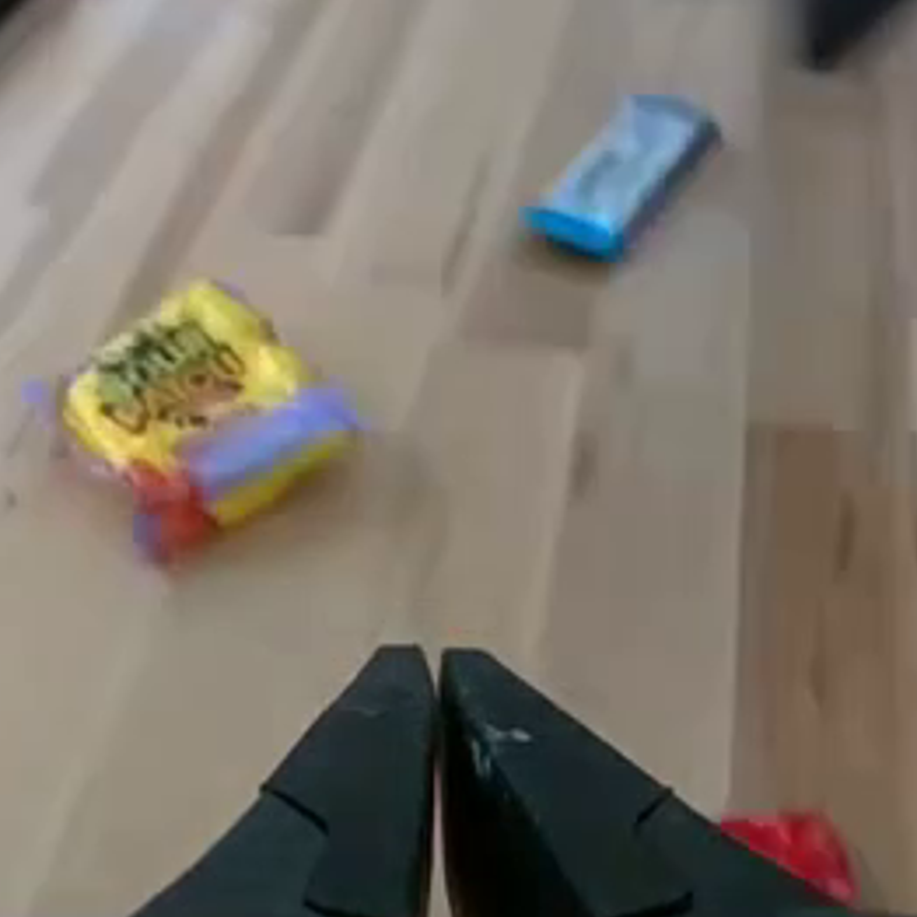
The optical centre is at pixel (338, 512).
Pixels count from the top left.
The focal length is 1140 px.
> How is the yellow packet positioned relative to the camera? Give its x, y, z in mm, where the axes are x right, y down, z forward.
(-35, -26, 297)
